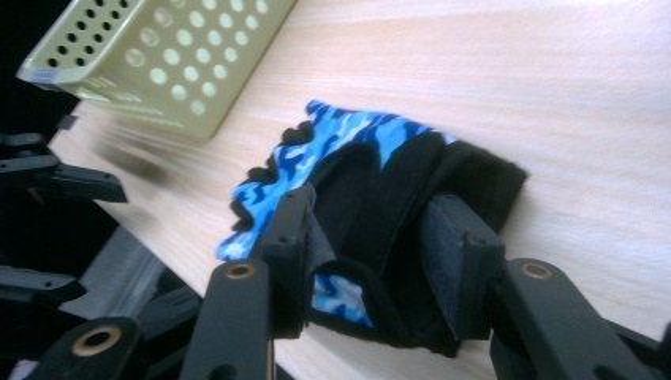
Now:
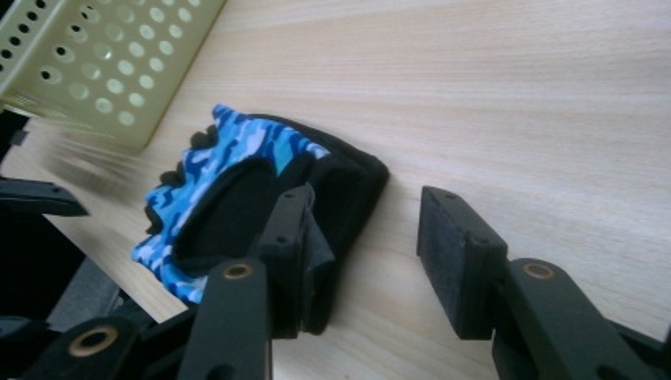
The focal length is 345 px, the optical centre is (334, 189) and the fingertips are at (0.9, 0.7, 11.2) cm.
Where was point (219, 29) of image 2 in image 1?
[293, 22]
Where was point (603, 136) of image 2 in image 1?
out of view
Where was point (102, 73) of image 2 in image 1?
[181, 59]
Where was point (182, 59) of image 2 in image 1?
[255, 50]
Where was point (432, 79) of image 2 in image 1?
[568, 85]
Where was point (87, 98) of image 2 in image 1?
[165, 84]
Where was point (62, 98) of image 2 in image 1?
[142, 82]
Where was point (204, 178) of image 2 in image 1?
[301, 174]
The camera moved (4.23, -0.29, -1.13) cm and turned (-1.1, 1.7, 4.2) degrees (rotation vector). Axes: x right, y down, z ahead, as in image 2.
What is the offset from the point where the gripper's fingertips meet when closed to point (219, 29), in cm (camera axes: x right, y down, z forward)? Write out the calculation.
Same point in image 1: (293, 22)
Lens distortion: small
With the camera's turn undone = (293, 22) rotated by (1.1, -1.7, -4.2) degrees = (270, 17)
Disparity in x = 270 - 219 = 51 px
Pixels from centre = 270 - 334 = -64 px
Depth = (focal length * move right - pixels from centre * move ahead) / disparity = (345 * 4.23 - (-64) * (-1.13)) / 51 = (1459.35 - 72.32) / 51 = 1387.03 / 51 = 27.2 cm
Right of the camera ≈ -9.2 cm
Down from the camera ≈ -12.8 cm
Offset = (right, down, depth) - fingertips = (-9.2, -12.8, 27.2) - (0.9, 0.7, 11.2) = (-10.1, -13.5, 16.0) cm
Is that point where the fingertips would close? no
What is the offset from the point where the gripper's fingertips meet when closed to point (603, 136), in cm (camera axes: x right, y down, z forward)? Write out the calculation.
Same point in image 1: out of view, so can't triangulate
Depth by eye ≈ 10.5 cm
Right of the camera = (x - centre x) * depth / focal length = (603 - 334) * 10.5 / 345 = 8.2 cm
Down from the camera = (y - centre y) * depth / focal length = (136 - 189) * 10.5 / 345 = -1.6 cm
Offset = (right, down, depth) - fingertips = (8.2, -1.6, 10.5) - (0.9, 0.7, 11.2) = (7.3, -2.3, -0.7) cm
Is that point where the fingertips would close? no
